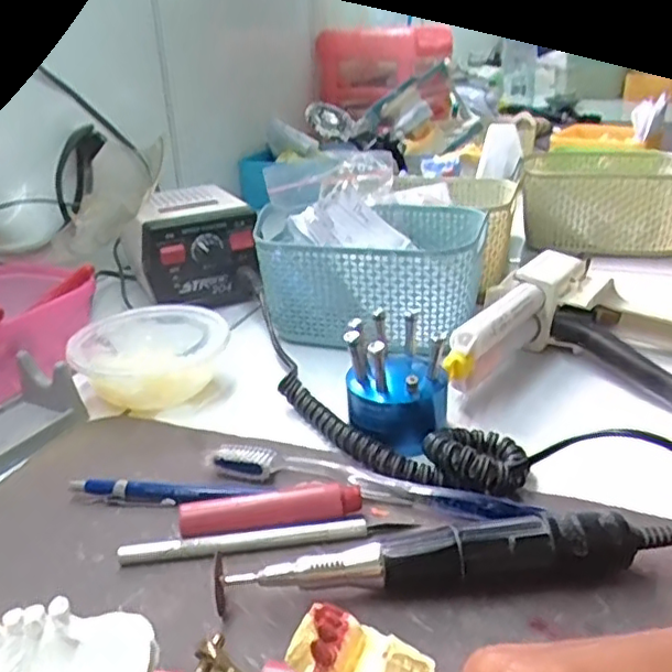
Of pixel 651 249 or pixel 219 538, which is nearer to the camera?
pixel 219 538

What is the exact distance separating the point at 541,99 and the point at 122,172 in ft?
4.39

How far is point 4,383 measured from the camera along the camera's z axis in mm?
495

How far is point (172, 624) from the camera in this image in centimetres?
28.7

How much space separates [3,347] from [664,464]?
43.5 cm

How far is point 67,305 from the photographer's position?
0.50 m

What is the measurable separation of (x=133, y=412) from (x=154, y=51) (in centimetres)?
46.3

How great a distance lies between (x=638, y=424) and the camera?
1.428ft

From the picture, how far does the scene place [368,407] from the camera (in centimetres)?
38.4

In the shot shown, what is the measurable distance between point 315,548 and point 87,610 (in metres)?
0.10

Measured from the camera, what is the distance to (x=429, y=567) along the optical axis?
0.28 meters

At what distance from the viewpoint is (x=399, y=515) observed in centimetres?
34.0

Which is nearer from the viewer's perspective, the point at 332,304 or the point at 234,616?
the point at 234,616

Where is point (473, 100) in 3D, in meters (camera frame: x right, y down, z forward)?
(0.297, -0.510, 1.489)

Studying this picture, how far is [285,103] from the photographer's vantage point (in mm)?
1003

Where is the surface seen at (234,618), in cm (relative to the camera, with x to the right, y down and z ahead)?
(-4.3, 11.8, 28.7)

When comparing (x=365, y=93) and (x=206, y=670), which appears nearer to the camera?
(x=206, y=670)

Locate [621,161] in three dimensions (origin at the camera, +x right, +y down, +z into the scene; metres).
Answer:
(0.300, -0.183, 0.722)

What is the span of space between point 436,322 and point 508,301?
0.06 m

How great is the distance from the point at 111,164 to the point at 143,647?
1.722ft

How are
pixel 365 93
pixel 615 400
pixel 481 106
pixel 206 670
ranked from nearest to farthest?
pixel 206 670 < pixel 615 400 < pixel 365 93 < pixel 481 106

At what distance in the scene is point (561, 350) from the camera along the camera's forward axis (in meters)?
0.48

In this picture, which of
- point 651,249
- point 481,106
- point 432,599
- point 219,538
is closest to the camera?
point 432,599
